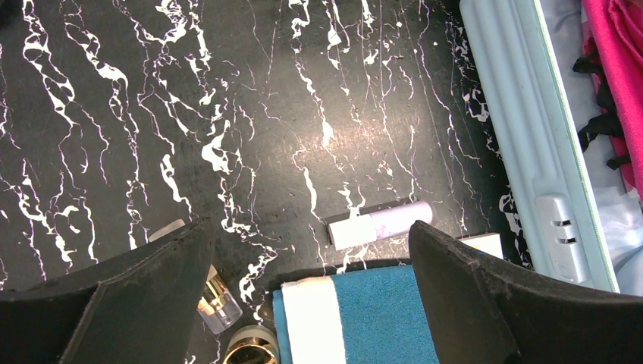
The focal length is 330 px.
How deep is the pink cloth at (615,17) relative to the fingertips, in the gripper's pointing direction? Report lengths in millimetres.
About 251 millimetres along the axis.

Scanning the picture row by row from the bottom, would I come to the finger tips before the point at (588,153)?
Yes.

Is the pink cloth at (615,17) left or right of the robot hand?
Right!

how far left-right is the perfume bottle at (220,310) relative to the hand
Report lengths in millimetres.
Approximately 90 millimetres to the left.

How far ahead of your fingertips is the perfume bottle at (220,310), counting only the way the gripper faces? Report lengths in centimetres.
Approx. 2.7 centimetres.

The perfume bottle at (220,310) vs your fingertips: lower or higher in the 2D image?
In the 2D image, the perfume bottle at (220,310) appears lower than the fingertips.

